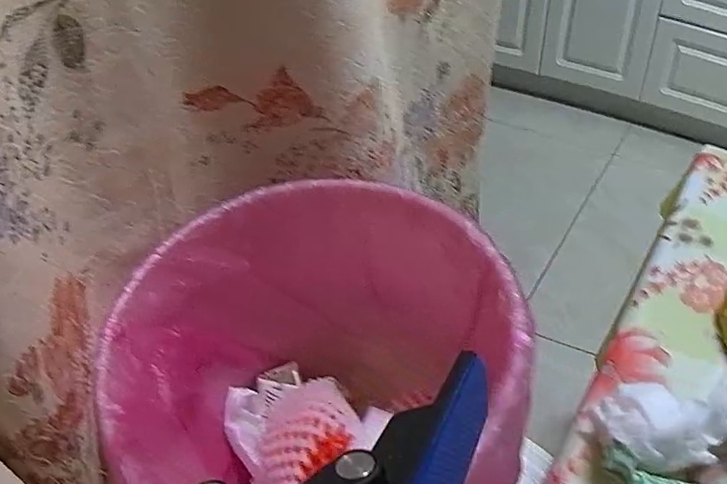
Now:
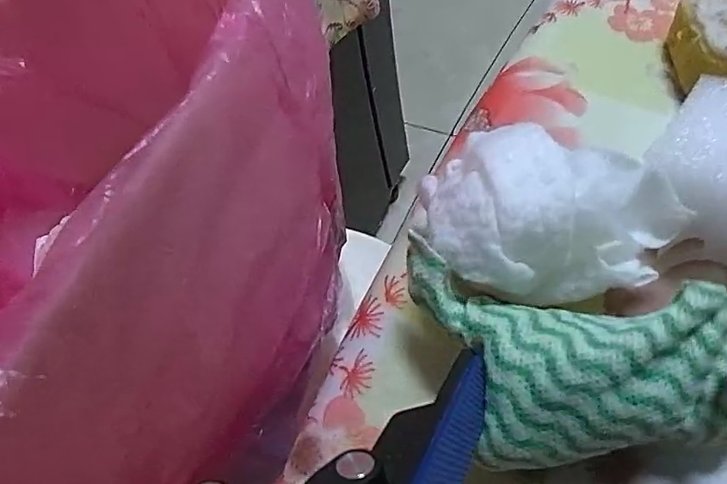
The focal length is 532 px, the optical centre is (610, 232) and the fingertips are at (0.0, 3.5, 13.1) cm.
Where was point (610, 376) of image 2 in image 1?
out of view
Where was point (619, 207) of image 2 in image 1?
[700, 425]
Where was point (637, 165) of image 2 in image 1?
[707, 406]
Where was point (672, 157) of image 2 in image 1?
[724, 399]
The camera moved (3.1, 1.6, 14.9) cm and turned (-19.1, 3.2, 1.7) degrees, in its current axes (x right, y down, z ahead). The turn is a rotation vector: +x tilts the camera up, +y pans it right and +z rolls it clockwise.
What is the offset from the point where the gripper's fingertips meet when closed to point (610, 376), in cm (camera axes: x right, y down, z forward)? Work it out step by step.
In image 1: out of view, so can't triangulate
Depth ≈ 11.5 cm
Right of the camera = (x - centre x) * depth / focal length = (610 - 610) * 11.5 / 532 = 0.0 cm
Down from the camera = (y - centre y) * depth / focal length = (376 - 232) * 11.5 / 532 = 3.1 cm
Offset = (right, down, depth) - fingertips = (0.0, 3.1, 11.5) - (0.0, 3.5, 13.1) = (0.0, -0.4, -1.6) cm
Between the fingers? yes
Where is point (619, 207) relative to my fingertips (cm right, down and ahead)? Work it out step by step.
In image 1: (700, 425)
Lens distortion: too large to triangulate
Depth ≈ 13.7 cm
Right of the camera = (x - centre x) * depth / focal length = (619 - 610) * 13.7 / 532 = 0.2 cm
Down from the camera = (y - centre y) * depth / focal length = (207 - 232) * 13.7 / 532 = -0.6 cm
Offset = (right, down, depth) - fingertips = (0.2, -0.6, 13.7) - (0.0, 3.5, 13.1) = (0.2, -4.1, 0.6) cm
Between the fingers? no
